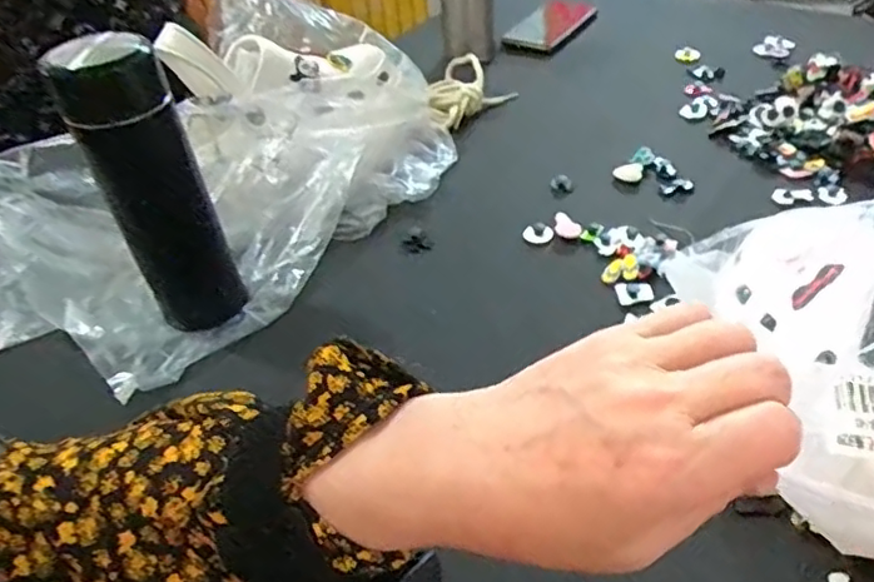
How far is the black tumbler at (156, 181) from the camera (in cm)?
49.2
